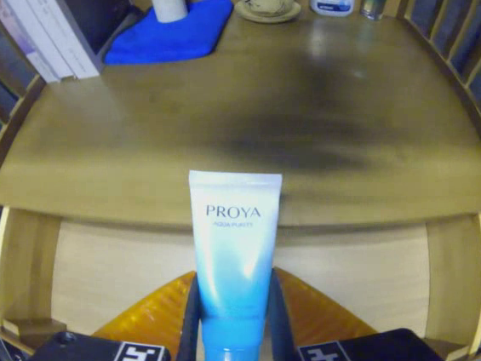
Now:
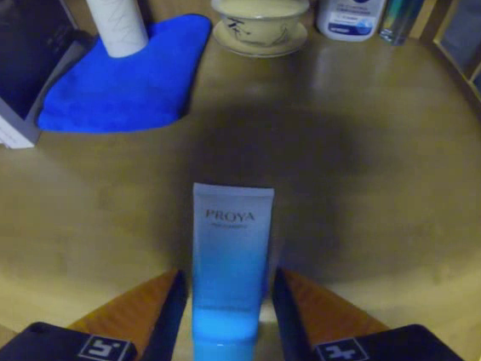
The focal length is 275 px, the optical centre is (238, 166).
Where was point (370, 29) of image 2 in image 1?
[349, 7]
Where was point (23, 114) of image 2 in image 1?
[95, 52]
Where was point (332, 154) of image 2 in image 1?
[312, 74]
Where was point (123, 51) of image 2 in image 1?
[170, 18]
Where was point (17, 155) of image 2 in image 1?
[83, 82]
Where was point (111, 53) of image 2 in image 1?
[160, 19]
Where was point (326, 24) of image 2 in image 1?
[315, 3]
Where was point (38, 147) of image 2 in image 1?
[102, 76]
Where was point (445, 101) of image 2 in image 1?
[408, 54]
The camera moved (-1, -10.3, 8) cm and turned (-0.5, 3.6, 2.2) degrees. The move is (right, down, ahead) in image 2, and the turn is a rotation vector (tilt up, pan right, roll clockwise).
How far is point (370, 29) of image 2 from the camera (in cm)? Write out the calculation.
Match in image 1: (349, 7)
Lens distortion: too large to triangulate
Depth by eye ~ 22.7 cm
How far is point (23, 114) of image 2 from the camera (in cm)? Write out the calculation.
Match in image 1: (95, 52)
Lens distortion: too large to triangulate
Depth by eye ~ 17.9 cm
